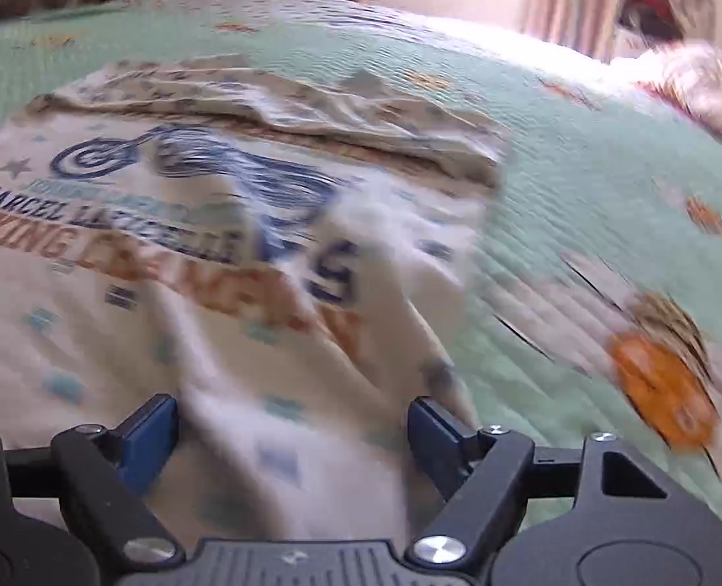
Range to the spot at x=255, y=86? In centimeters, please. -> Approx. 42 cm
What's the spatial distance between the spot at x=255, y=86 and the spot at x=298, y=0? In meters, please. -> Approx. 1.15 m
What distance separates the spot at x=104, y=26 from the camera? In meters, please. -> Approx. 0.71 m
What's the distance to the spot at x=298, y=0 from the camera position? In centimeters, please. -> Approx. 132 cm
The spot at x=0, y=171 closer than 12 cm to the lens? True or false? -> False
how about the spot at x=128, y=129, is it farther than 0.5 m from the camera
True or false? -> False
